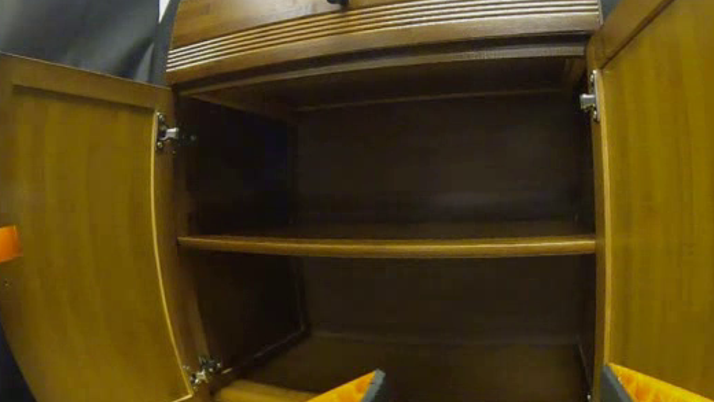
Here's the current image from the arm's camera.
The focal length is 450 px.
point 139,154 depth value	571 mm.
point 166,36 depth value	1407 mm.
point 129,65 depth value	1313 mm.
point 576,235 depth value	450 mm.
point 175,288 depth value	618 mm.
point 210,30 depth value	570 mm.
